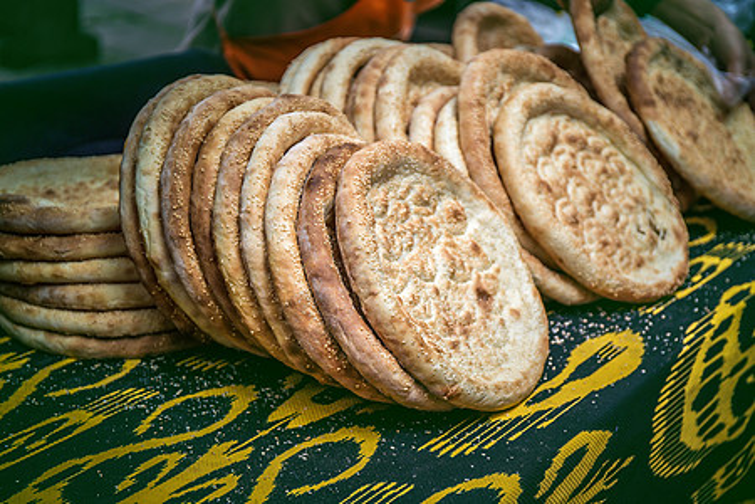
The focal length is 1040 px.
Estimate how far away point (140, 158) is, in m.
0.880
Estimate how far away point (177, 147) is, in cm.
87.0
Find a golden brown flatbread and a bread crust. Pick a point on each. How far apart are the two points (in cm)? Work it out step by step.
Golden brown flatbread: pixel (341, 294), depth: about 84.6 cm
Bread crust: pixel (440, 276), depth: about 92.4 cm
Difference in the image plane: about 8.7 cm
Depth difference = 92.4 - 84.6 = 7.8 cm
Straight-line distance = sqrt(difference in the image plane^2 + depth difference^2) = sqrt(8.7^2 + 7.8^2) = 11.7 cm
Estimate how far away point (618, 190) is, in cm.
112.4
